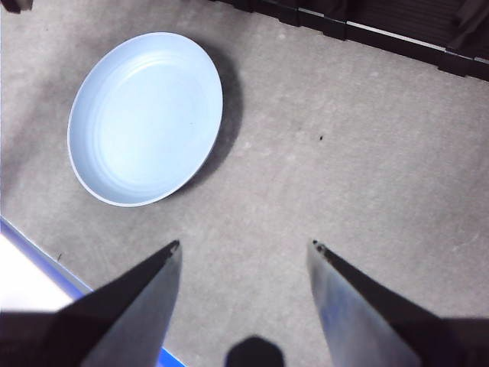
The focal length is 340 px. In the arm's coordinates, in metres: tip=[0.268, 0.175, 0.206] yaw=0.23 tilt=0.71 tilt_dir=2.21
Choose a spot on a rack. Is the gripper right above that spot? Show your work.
Rack: at (397, 31)
Spot straight below the gripper: (318, 266)
Error right in the image ≈ 0.083 m
Error up in the image ≈ 0.206 m
Image right, in the arm's axes = (cos(yaw), sin(yaw)) = (cos(0.23), sin(0.23)) = (0.974, 0.228)
Image up, in the arm's axes = (-sin(yaw), cos(yaw)) = (-0.228, 0.974)
Move = error right * image right + error up * image up = 0.083 * (0.974, 0.228) + 0.206 * (-0.228, 0.974) = (0.034, 0.220) m
Target = tip + move = (0.268, 0.175) + (0.034, 0.220) = (0.302, 0.395) m
Distance to move = sqrt(0.034^2 + 0.220^2) = 0.223 m
Lined up (within 0.02 m)? 0.223 >= 0.02, so no
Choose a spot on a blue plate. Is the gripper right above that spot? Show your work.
Blue plate: at (146, 118)
Spot straight below the gripper: (318, 266)
Error right in the image ≈ -0.193 m
Error up in the image ≈ 0.170 m
Image right, in the arm's axes = (cos(yaw), sin(yaw)) = (cos(0.23), sin(0.23)) = (0.974, 0.228)
Image up, in the arm's axes = (-sin(yaw), cos(yaw)) = (-0.228, 0.974)
Move = error right * image right + error up * image up = -0.193 * (0.974, 0.228) + 0.170 * (-0.228, 0.974) = (-0.227, 0.122) m
Target = tip + move = (0.268, 0.175) + (-0.227, 0.122) = (0.041, 0.297) m
Distance to move = sqrt((-0.227)^2 + 0.122^2) = 0.258 m
Lined up (within 0.02 m)? 0.258 >= 0.02, so no
